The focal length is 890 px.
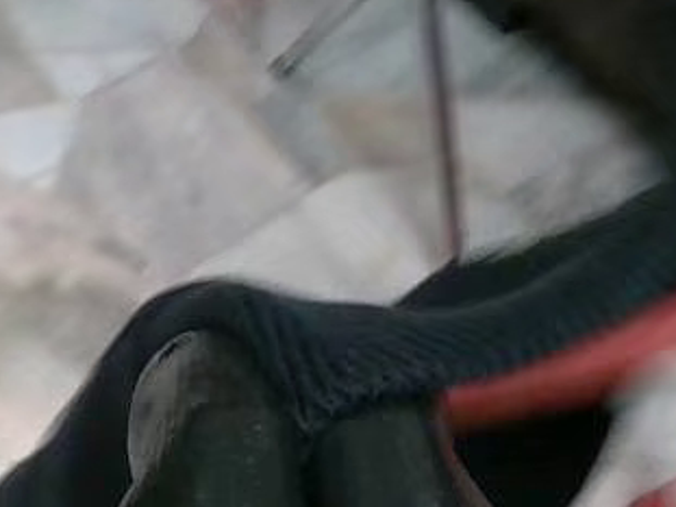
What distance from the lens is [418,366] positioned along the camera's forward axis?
0.259 feet

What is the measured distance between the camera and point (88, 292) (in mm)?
933

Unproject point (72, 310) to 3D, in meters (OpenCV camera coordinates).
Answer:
(-0.282, 0.059, 0.916)

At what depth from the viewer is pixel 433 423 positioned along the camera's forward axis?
0.074 meters

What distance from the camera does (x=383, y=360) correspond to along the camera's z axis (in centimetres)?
7.8

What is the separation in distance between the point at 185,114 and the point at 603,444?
1044mm

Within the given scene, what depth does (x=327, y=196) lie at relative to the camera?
106.1cm

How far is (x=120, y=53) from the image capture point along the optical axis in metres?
1.175

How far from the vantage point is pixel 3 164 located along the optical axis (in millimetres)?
1030

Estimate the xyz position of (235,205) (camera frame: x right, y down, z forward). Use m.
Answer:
(-0.119, -0.056, 1.034)

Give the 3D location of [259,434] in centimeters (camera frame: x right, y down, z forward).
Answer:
(-0.6, 1.4, 6.7)

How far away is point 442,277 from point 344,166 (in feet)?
3.222

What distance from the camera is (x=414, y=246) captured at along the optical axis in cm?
103.0

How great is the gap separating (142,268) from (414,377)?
2.988ft

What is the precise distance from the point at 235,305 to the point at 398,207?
3.237ft

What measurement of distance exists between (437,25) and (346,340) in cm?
83.6

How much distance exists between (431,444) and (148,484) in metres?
0.022

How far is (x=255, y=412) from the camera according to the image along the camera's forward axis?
0.070m
